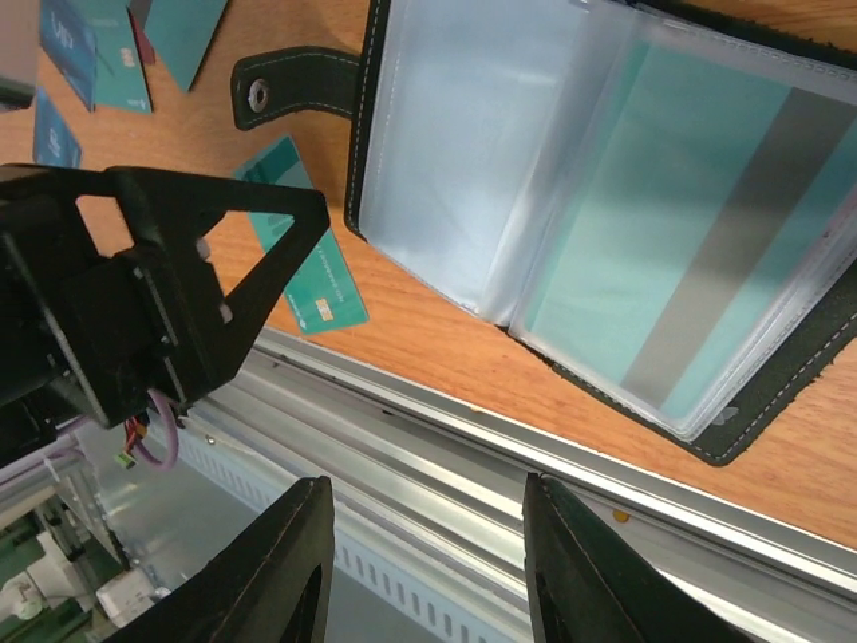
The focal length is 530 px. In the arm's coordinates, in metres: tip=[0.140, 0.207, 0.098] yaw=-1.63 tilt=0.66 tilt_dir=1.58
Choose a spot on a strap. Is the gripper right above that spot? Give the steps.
Strap: at (275, 83)
Spot straight below the gripper: (601, 332)
Offset right in the image ≈ -0.108 m
Offset up in the image ≈ 0.062 m
Image right, in the arm's axes = (cos(yaw), sin(yaw)) = (cos(-1.63), sin(-1.63)) = (-0.059, -0.998)
Image up, in the arm's axes = (-sin(yaw), cos(yaw)) = (0.998, -0.059)
Move = offset right * image right + offset up * image up = -0.108 * (-0.059, -0.998) + 0.062 * (0.998, -0.059) = (0.068, 0.104) m
Goal = tip + move = (0.140, 0.207) + (0.068, 0.104) = (0.208, 0.311) m
Distance to move = sqrt(0.068^2 + 0.104^2) = 0.124 m
Lined up (within 0.02 m)? 0.124 >= 0.02, so no
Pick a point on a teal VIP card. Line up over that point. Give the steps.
Teal VIP card: at (323, 295)
Spot straight below the gripper: (601, 332)
Offset right in the image ≈ -0.130 m
Offset up in the image ≈ -0.031 m (as if seen from straight overhead; perspective puts the point's pixel above the landing spot)
Image right, in the arm's axes = (cos(yaw), sin(yaw)) = (cos(-1.63), sin(-1.63)) = (-0.059, -0.998)
Image up, in the arm's axes = (-sin(yaw), cos(yaw)) = (0.998, -0.059)
Move = offset right * image right + offset up * image up = -0.130 * (-0.059, -0.998) + (-0.031) * (0.998, -0.059) = (-0.023, 0.132) m
Goal = tip + move = (0.140, 0.207) + (-0.023, 0.132) = (0.117, 0.339) m
Distance to move = sqrt((-0.023)^2 + 0.132^2) = 0.134 m
Lined up before moving (within 0.02 m)? 0.134 >= 0.02, so no
